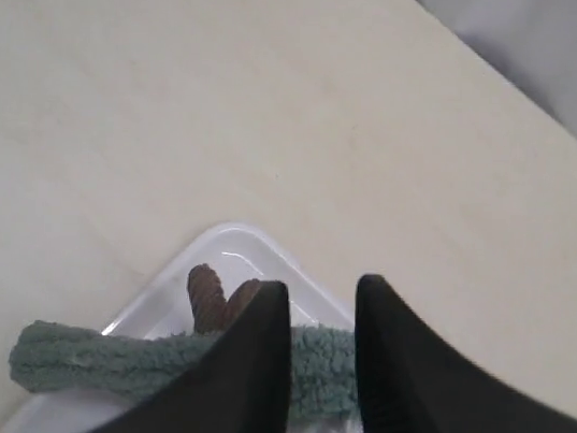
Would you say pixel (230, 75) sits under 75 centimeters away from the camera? yep
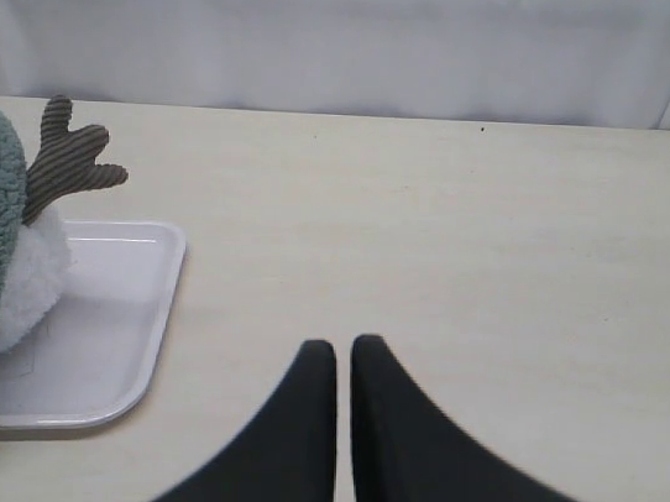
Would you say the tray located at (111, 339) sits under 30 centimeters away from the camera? nope
